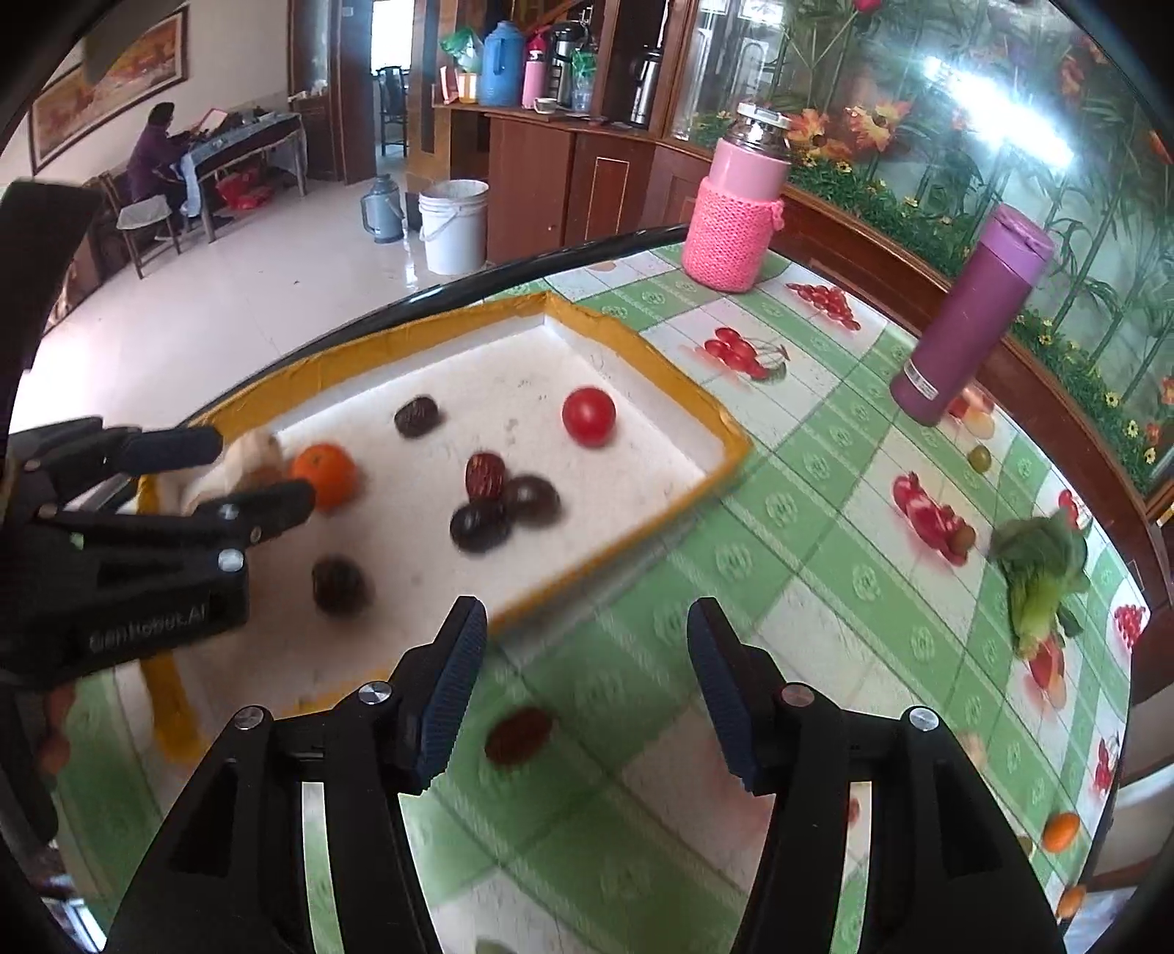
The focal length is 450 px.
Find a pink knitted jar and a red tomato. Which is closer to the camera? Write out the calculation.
Pink knitted jar: at (731, 230), depth ≈ 33.3 cm
Red tomato: at (588, 412), depth ≈ 23.6 cm
Depths: 23.6 < 33.3
Closer to the camera: red tomato
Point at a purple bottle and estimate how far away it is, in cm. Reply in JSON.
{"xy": [952, 356], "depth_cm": 27.2}
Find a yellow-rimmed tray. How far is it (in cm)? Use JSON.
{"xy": [499, 365], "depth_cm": 28.4}
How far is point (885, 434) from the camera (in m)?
0.30
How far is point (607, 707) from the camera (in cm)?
17.4
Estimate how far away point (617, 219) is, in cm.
125.1
